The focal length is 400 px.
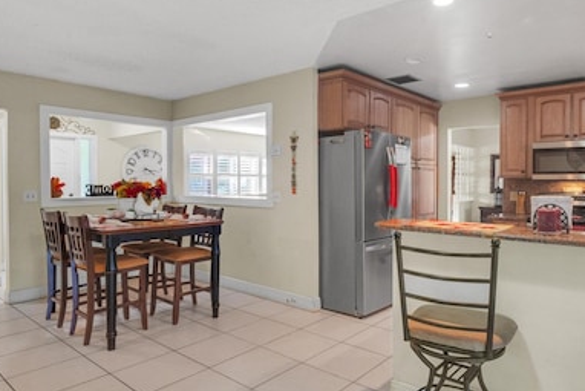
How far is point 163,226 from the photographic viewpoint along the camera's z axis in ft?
12.0

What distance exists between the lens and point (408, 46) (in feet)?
10.7

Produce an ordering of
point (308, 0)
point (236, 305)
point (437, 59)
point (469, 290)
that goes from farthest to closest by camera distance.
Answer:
point (236, 305)
point (437, 59)
point (308, 0)
point (469, 290)

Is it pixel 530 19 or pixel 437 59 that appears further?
pixel 437 59

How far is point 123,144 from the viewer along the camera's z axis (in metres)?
7.16

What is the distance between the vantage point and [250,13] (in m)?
2.75

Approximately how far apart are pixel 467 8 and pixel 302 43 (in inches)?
52.7

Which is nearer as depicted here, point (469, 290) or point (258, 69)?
point (469, 290)

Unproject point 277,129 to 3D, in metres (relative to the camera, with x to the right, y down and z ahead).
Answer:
(-0.12, -0.70, 4.27)

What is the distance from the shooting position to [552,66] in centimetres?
360

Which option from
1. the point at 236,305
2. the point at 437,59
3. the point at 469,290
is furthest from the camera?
the point at 236,305

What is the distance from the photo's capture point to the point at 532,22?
104 inches

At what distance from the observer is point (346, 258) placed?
12.6 ft

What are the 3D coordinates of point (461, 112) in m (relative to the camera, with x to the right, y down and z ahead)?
(2.36, -1.14, 5.23)

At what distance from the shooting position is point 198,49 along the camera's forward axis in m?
3.57

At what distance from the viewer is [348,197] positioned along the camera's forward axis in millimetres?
3788

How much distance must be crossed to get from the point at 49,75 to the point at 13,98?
16.1 inches

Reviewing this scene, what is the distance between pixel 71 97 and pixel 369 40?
351 centimetres

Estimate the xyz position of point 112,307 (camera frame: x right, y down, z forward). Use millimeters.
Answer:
(-1320, 835, 3274)

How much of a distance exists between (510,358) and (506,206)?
343cm

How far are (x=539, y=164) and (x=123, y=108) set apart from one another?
16.5ft

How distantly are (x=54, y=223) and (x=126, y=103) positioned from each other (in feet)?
6.78

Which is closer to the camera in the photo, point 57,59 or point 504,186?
point 57,59
